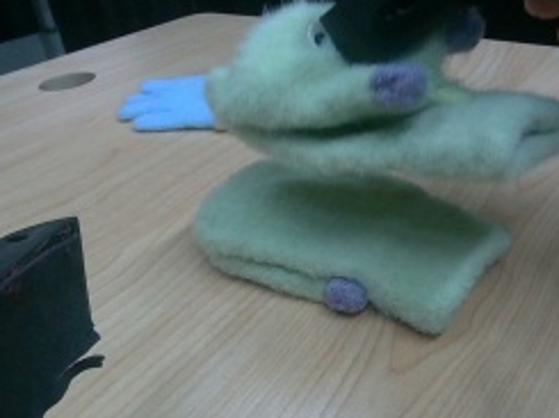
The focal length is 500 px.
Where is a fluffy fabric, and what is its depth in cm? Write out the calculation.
Pixel: (297, 229)
Edge pixels: (209, 197), (478, 275)
Size in the image = sqrt((478 - 209)**2 + (275 - 197)**2) = 280 px
Actual size ~ 10.9 cm
Distance = focal length * actual size / size in the image = 500 * 10.9 / 280 = 19.5 cm
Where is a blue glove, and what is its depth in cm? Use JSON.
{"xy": [167, 108], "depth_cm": 34.1}
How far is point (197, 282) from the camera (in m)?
0.20
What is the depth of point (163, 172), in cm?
28.1
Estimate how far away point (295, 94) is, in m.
0.15
